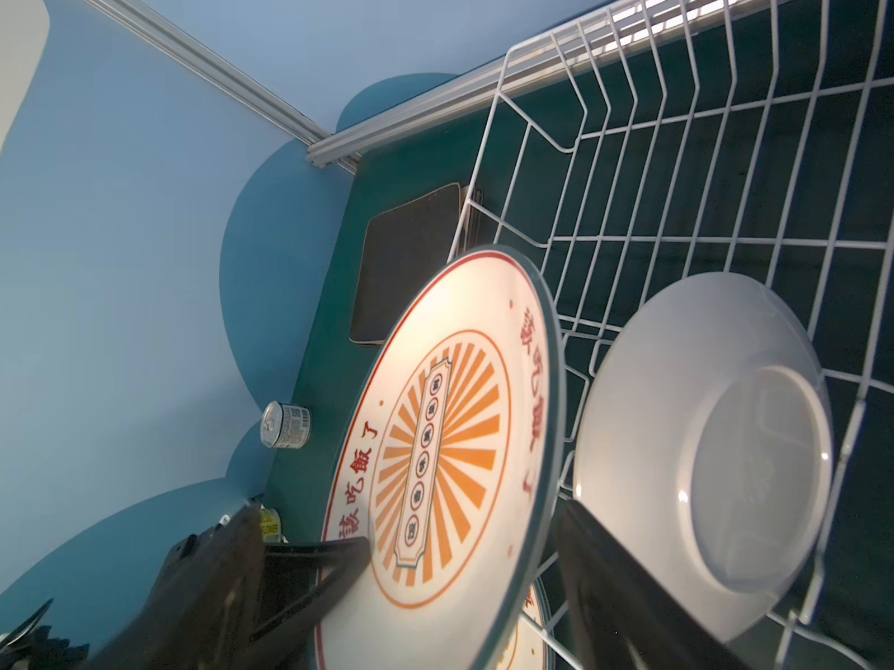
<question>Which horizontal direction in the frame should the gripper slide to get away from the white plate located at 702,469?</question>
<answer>left</answer>
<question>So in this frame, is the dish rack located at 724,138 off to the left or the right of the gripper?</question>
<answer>right</answer>
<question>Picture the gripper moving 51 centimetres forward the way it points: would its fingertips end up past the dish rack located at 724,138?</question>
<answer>yep</answer>
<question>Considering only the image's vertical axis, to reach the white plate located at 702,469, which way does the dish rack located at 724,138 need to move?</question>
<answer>down</answer>
